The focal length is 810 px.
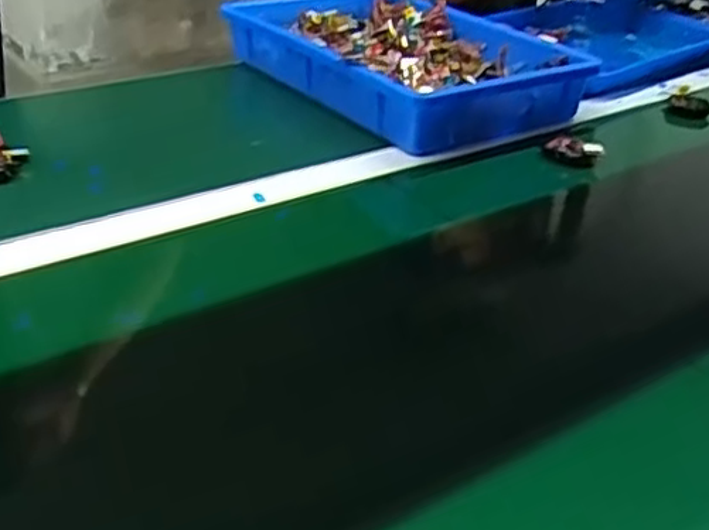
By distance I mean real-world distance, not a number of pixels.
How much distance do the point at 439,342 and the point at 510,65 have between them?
0.70m

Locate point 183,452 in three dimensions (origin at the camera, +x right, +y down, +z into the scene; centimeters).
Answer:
(-32.1, 35.3, 150.6)

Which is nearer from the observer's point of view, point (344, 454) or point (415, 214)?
point (415, 214)

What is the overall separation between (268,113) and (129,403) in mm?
788

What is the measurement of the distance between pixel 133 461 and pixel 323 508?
365 millimetres

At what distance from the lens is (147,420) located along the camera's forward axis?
4.923 ft

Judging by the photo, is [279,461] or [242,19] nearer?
[242,19]

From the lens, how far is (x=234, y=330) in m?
1.52

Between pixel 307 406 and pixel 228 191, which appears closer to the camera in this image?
pixel 228 191

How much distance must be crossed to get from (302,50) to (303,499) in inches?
37.80

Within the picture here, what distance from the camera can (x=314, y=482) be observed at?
5.004ft

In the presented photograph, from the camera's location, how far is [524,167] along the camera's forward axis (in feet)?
2.44

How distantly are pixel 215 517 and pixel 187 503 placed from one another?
6.0 centimetres

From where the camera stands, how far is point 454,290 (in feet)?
4.95

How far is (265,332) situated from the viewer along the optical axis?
1.52 m

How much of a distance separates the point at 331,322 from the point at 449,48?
0.71 meters

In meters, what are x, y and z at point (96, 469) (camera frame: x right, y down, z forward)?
(-0.473, 0.377, 1.471)

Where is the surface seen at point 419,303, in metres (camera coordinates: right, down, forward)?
(0.120, 0.071, 1.503)

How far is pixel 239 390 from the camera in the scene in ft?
5.00

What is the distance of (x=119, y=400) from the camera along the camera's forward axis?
148.7 cm

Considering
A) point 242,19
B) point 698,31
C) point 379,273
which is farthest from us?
point 379,273

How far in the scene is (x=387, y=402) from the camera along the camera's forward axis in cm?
151.1

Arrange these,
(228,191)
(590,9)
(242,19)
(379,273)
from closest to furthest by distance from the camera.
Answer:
(228,191) → (242,19) → (590,9) → (379,273)
